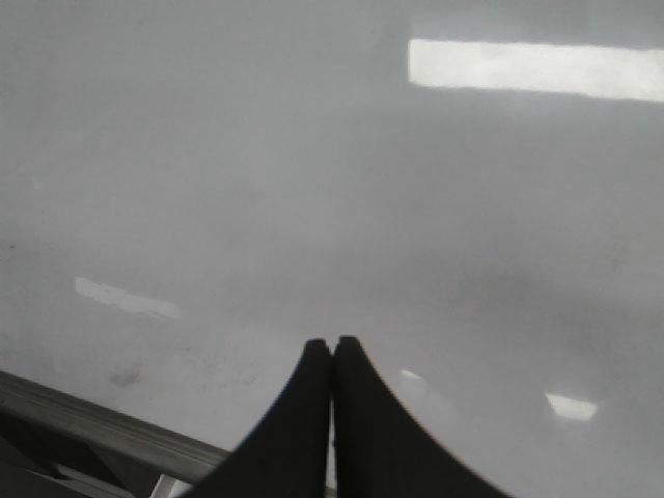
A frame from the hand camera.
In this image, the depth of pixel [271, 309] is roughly 262 mm.
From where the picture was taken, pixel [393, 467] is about 66 mm away.
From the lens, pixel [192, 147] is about 278 mm away.
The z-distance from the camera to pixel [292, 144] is 265 mm.
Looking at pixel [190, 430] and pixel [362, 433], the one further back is pixel [190, 430].
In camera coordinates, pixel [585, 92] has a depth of 236 mm.
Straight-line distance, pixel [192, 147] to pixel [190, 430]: 150 mm.
